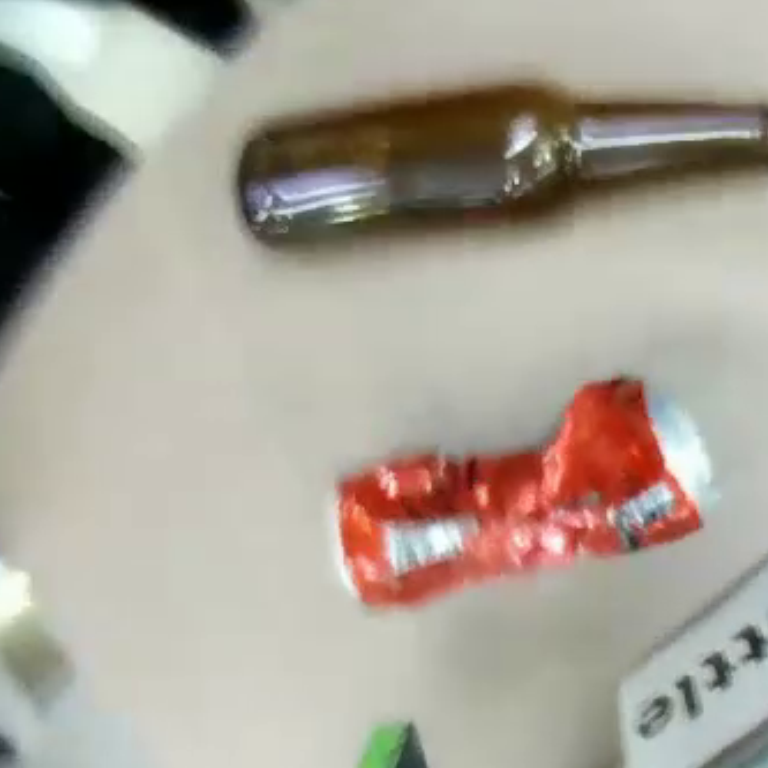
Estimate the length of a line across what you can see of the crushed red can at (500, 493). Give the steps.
Real size ≈ 12.2 cm
Edges: (340, 532), (704, 445)
Apparent size = sqrt((704 - 340)^2 + (532 - 445)^2) = 374 px
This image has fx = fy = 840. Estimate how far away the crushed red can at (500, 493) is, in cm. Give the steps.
Distance from the camera = focal length * real size / apparent size = 840 * 12.2 / 374 = 27.4 cm
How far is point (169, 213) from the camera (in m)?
0.343
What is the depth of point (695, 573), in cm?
30.2
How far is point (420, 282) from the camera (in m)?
0.317
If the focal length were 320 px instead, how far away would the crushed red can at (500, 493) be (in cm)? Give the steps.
Distance from the camera = focal length * real size / apparent size = 320 * 12.2 / 374 = 10.4 cm
